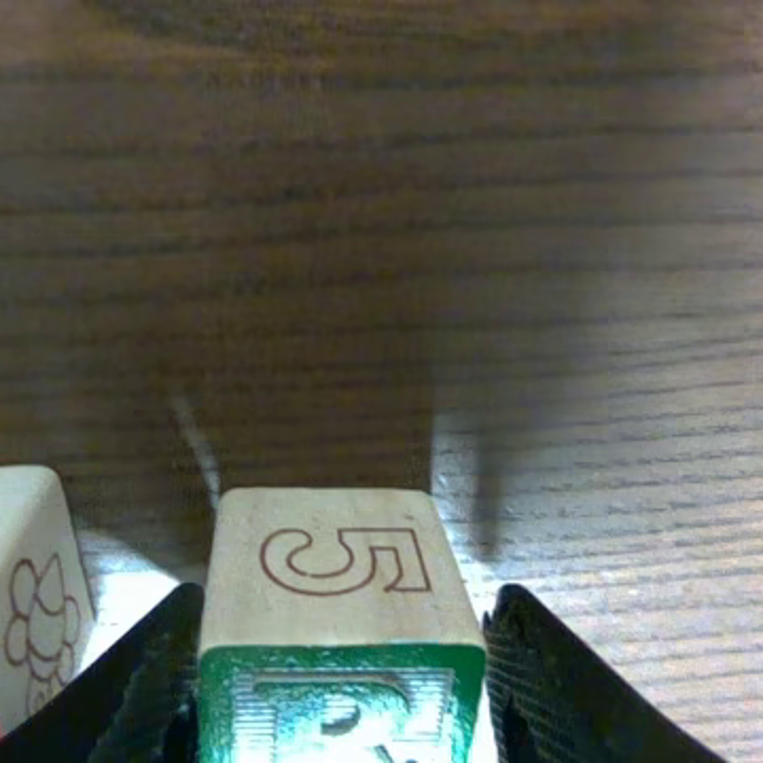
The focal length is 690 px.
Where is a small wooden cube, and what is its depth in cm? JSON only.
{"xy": [344, 655], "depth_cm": 7.1}
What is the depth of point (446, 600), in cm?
7.7
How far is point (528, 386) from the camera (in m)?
0.093
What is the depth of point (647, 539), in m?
0.105
